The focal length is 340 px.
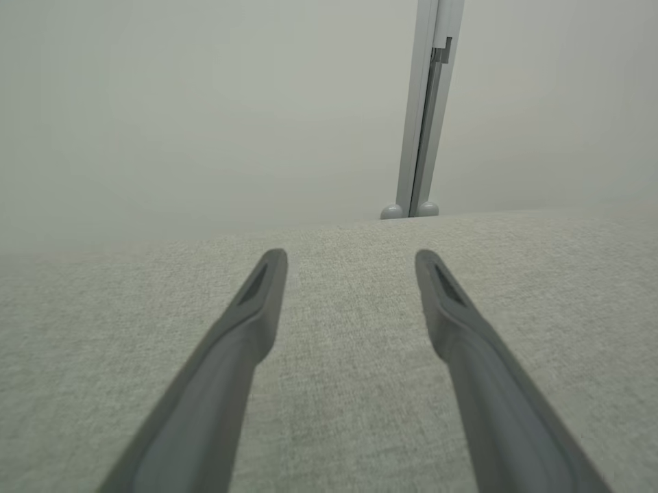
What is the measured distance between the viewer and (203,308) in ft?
0.60

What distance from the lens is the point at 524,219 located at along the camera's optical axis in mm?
279

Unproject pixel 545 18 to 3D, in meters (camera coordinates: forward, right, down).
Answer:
(0.455, 0.325, -0.345)

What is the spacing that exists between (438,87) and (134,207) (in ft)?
1.63

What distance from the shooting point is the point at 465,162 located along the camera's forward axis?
1.865 feet

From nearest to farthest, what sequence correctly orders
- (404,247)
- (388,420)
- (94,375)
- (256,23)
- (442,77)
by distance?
(388,420) < (94,375) < (404,247) < (256,23) < (442,77)

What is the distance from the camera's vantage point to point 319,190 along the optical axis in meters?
0.55

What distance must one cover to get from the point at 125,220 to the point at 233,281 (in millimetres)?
419

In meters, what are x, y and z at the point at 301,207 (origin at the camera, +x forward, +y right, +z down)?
(0.562, -0.044, -0.066)

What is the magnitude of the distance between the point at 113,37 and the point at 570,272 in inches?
21.19

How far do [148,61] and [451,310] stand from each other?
1.643 feet

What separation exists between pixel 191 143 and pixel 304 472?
0.48 m

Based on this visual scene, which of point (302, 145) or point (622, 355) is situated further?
point (302, 145)

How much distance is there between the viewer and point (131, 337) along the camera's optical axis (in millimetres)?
167

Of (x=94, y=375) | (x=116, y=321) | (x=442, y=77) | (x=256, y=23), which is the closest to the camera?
(x=94, y=375)

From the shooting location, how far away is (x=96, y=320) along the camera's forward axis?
0.588 feet

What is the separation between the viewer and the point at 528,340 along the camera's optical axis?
15.0cm

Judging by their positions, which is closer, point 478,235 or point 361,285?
point 361,285

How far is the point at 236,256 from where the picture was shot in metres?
0.24

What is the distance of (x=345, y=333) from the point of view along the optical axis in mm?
161

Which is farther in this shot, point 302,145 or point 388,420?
point 302,145

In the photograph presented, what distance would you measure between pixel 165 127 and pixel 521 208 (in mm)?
633

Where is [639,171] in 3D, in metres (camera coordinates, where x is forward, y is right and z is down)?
(0.620, 0.642, -0.155)
